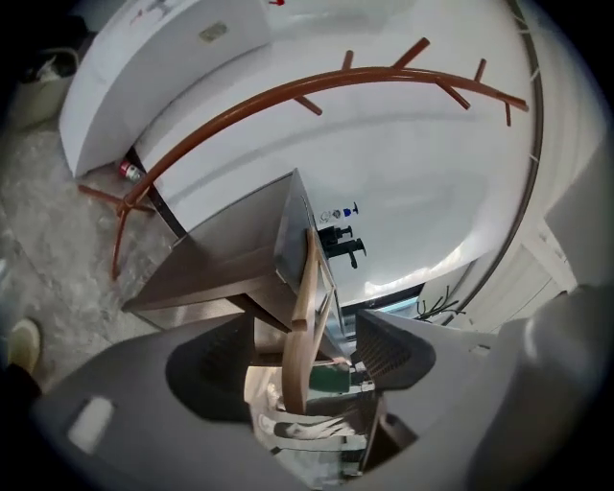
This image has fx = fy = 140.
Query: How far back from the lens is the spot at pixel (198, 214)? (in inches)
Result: 23.3 in.
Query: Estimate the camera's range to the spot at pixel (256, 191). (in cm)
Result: 51.2 cm.
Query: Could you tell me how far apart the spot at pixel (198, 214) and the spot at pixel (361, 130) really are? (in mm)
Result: 772 mm.
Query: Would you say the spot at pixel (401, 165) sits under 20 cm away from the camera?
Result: No.
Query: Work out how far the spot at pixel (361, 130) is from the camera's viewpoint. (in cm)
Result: 41.8 cm.
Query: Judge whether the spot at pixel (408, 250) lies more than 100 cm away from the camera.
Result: No.
